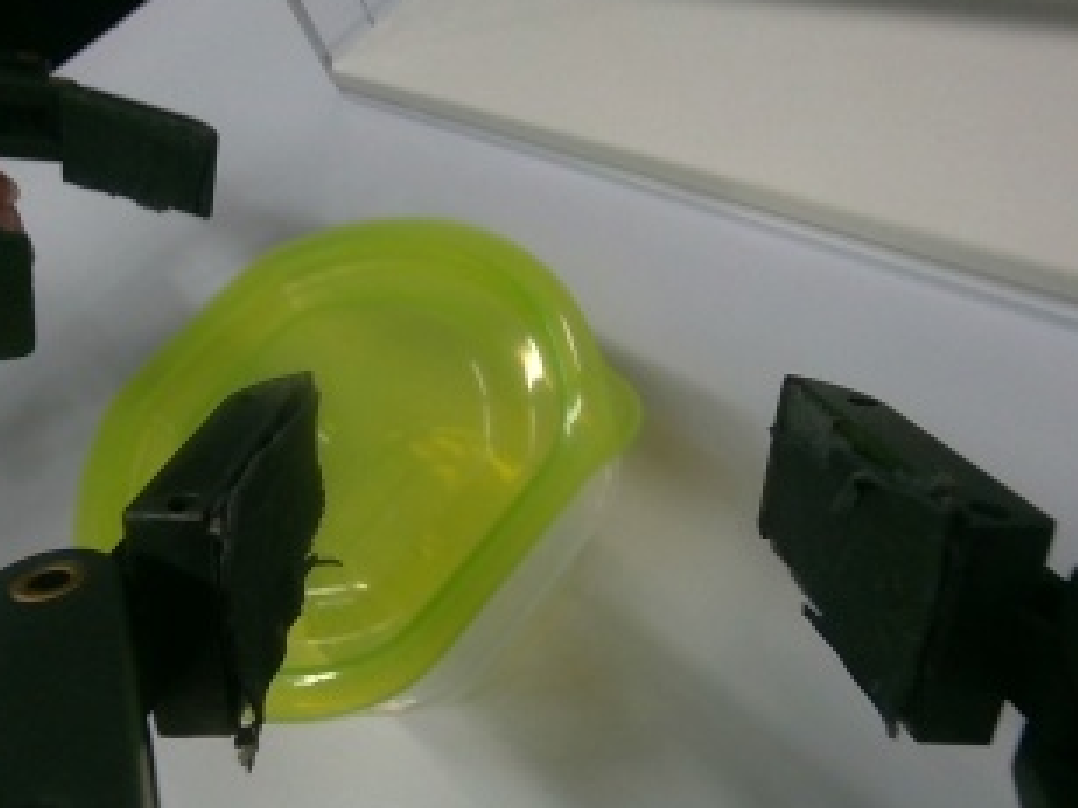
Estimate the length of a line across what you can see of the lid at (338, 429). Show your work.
Real span ≈ 10.0 cm
Edge pixels: (203, 308), (529, 600)
Span in the image = √((529 − 203)² + (600 − 308)²) = 438 px
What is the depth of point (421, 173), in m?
0.282
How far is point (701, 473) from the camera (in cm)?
18.1
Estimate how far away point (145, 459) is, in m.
0.158
